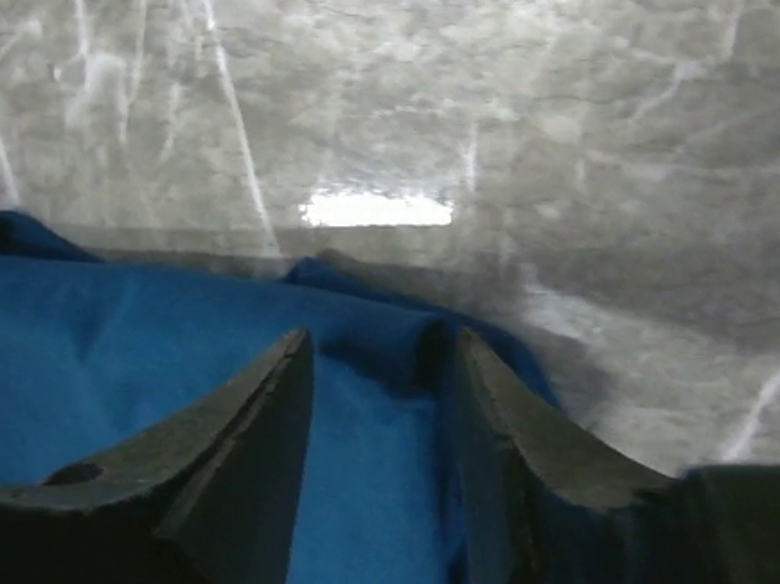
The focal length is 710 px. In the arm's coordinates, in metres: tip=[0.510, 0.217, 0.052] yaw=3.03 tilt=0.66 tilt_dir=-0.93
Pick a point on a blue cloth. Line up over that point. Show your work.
Blue cloth: at (51, 351)
Going straight down, the gripper lands at: (394, 334)
Error right in the picture ≈ -0.112 m
Error up in the picture ≈ -0.032 m
Picture right, in the arm's axes = (cos(yaw), sin(yaw)) = (cos(3.03), sin(3.03)) = (-0.994, 0.111)
Picture up, in the arm's axes = (-sin(yaw), cos(yaw)) = (-0.111, -0.994)
Move = error right × picture right + error up × picture up = -0.112 × (-0.994, 0.111) + (-0.032) × (-0.111, -0.994) = (0.115, 0.019) m
Goal = tip + move = (0.510, 0.217) + (0.115, 0.019) = (0.625, 0.236) m
Distance to move = √(0.115² + 0.019²) = 0.117 m
Lined up already (within 0.02 m)? 0.117 ≥ 0.02, so no
